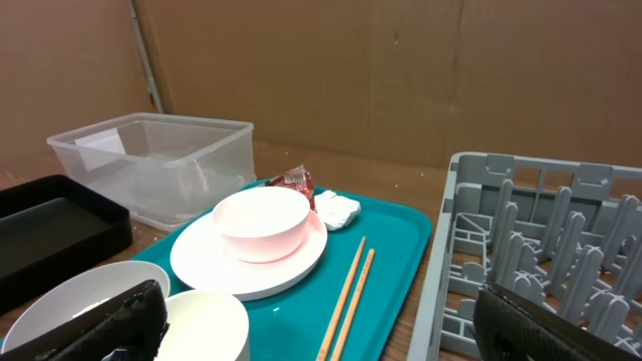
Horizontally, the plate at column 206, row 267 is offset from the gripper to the left.
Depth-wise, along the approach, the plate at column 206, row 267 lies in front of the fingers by 22.8 cm.
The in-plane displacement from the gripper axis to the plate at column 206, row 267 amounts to 13.2 cm to the left and 17.8 cm down.
